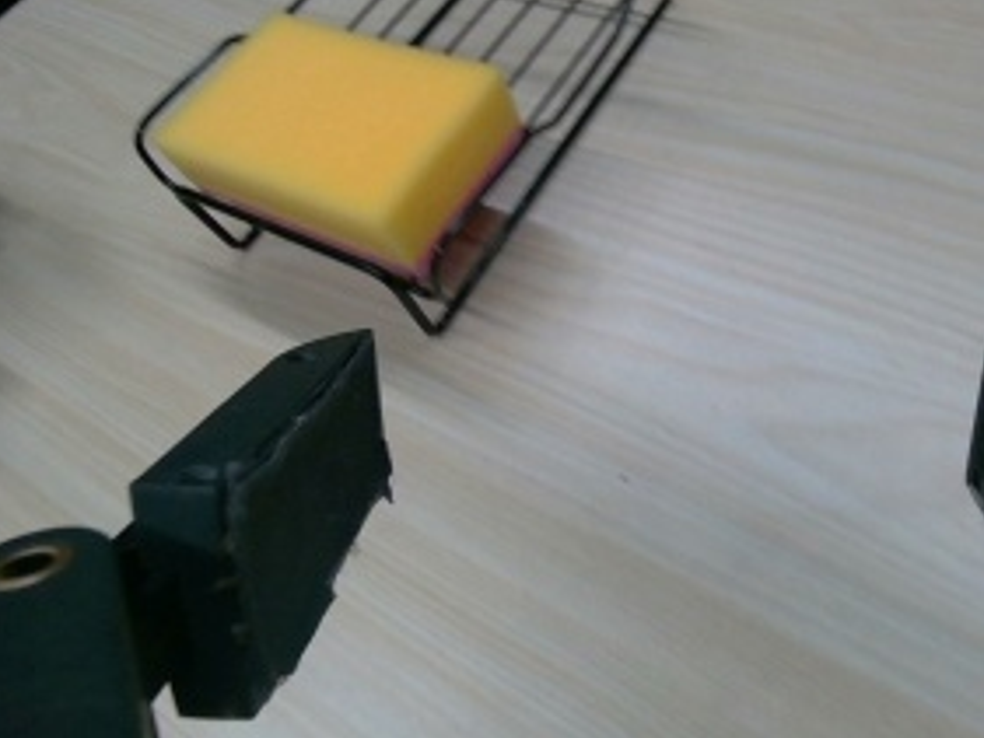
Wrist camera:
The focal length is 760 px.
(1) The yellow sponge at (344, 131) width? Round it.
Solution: 3 inches
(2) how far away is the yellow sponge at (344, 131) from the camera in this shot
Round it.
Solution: 10 inches
